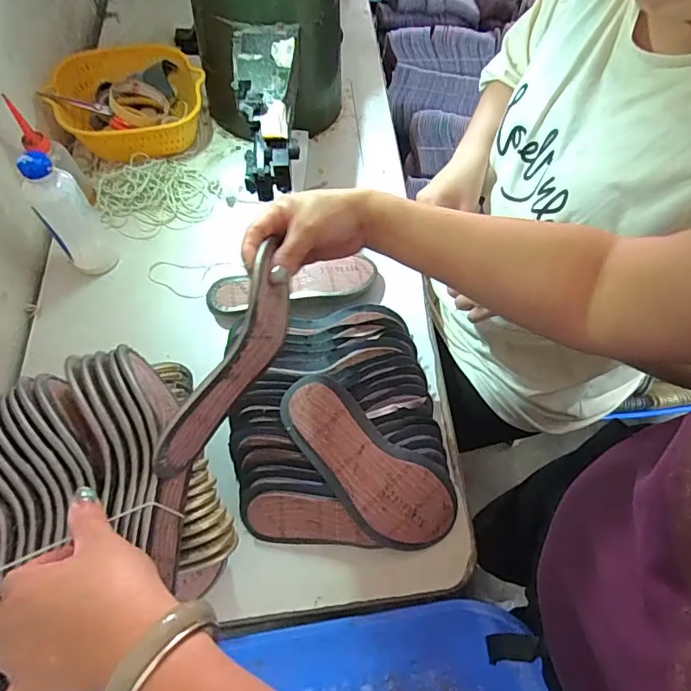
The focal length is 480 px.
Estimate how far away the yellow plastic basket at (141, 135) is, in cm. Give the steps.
Endpoints: (38, 93), (203, 93)
Actual size ≈ 26.2 cm
Size in pixels = 203 − 38 = 165 px
Depth = focal length × actual size ÷ size in pixels = 480 × 26.2 ÷ 165 = 76.2 cm
